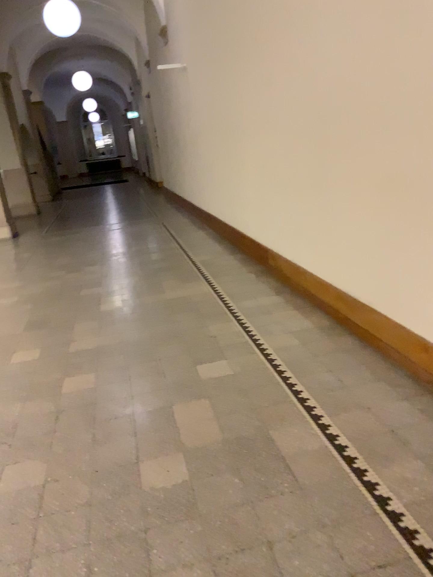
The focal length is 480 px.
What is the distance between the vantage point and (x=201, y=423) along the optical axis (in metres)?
2.32

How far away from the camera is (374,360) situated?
2750 millimetres

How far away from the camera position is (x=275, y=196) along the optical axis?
424 centimetres

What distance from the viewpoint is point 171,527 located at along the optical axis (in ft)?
5.62

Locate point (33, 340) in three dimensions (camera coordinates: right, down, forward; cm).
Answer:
(-137, 44, 361)

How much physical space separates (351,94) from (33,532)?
103 inches

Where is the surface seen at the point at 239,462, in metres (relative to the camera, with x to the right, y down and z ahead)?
(0.10, 0.76, 2.02)

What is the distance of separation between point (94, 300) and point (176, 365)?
1.71m

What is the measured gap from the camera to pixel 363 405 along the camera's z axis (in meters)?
2.31

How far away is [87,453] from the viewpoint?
2191 millimetres

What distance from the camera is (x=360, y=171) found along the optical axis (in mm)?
2748

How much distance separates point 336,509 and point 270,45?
133 inches

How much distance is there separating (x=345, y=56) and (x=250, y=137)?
6.44ft

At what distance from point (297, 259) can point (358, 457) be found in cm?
225

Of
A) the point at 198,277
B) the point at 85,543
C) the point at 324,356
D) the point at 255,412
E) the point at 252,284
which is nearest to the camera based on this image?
the point at 85,543

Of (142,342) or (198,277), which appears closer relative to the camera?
(142,342)

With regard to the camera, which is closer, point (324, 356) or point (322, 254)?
point (324, 356)

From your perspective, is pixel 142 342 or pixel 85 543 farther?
pixel 142 342

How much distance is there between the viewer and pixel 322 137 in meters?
3.15

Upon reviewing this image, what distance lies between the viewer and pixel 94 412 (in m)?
2.53

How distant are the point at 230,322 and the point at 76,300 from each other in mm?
1663

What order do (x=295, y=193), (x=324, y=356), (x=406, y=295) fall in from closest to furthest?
(x=406, y=295) → (x=324, y=356) → (x=295, y=193)

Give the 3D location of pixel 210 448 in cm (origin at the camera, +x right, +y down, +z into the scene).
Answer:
(-3, 74, 213)
